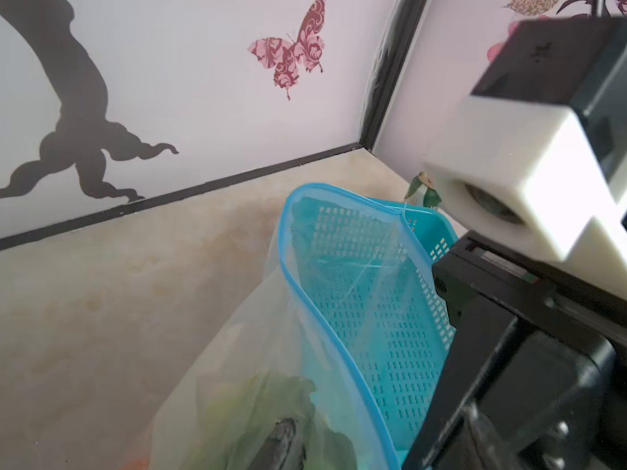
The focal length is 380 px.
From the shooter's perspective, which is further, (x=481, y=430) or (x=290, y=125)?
(x=290, y=125)

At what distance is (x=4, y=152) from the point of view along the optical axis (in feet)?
1.646

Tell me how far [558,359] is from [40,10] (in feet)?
1.806

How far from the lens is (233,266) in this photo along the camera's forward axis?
0.567 metres

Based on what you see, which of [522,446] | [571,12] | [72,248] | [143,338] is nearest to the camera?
[522,446]

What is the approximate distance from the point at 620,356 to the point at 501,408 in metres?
0.042

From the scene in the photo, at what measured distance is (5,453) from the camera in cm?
37.4

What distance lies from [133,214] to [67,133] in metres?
0.121

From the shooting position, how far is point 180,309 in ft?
1.647

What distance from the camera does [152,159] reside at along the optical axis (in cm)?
62.9

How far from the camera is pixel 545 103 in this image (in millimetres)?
71

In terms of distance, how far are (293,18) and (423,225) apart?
39.6 cm

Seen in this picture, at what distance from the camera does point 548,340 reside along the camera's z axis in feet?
0.361

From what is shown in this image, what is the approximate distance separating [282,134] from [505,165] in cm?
73.8

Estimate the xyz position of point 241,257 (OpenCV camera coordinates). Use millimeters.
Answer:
(-99, 30, 582)

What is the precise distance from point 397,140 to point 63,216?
2.202ft

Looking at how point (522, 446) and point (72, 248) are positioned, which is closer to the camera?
point (522, 446)

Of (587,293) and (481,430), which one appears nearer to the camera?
(481,430)

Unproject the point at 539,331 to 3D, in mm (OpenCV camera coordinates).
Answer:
(75, 30, 115)

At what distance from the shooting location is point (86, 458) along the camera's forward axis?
1.246ft

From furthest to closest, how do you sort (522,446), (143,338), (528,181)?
(143,338)
(522,446)
(528,181)

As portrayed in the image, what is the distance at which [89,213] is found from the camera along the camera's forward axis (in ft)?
1.963

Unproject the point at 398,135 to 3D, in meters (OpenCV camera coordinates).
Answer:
(0.217, -0.233, 0.913)
